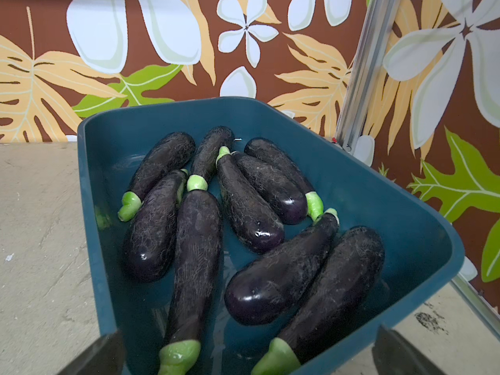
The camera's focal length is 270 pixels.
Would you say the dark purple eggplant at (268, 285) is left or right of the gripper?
Right
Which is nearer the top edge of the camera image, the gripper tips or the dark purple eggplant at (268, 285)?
The dark purple eggplant at (268, 285)
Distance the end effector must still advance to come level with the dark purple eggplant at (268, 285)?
84 mm
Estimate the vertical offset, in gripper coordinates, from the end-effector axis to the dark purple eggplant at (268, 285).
Down by 52 mm
